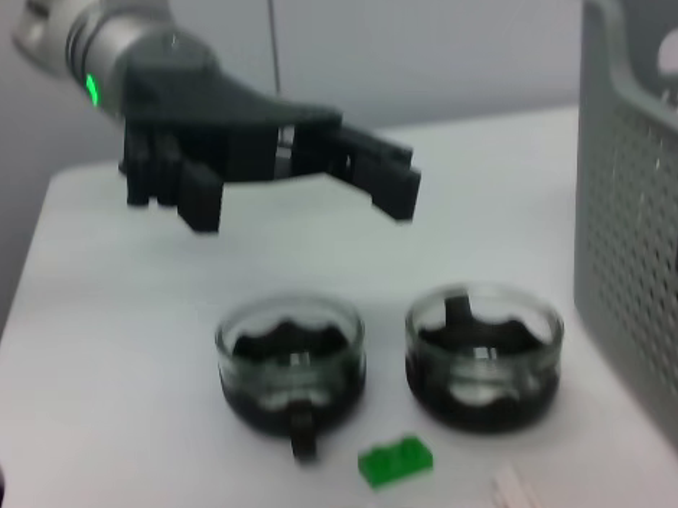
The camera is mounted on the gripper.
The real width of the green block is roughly 0.7 inches.
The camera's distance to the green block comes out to 15.8 inches.
